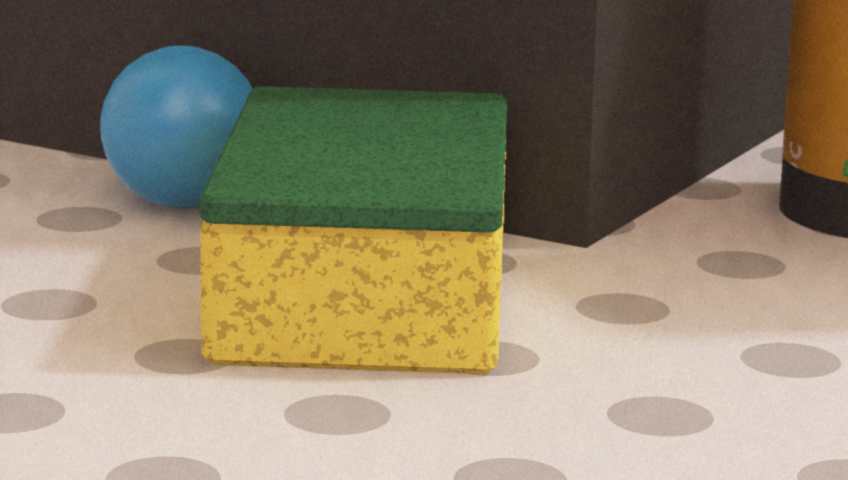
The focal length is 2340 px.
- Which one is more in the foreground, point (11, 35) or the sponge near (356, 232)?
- The sponge near (356, 232).
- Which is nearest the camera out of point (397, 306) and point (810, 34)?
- Point (397, 306).
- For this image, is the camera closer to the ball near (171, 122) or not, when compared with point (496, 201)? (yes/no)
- No.
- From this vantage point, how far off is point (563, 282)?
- 57.1 centimeters.
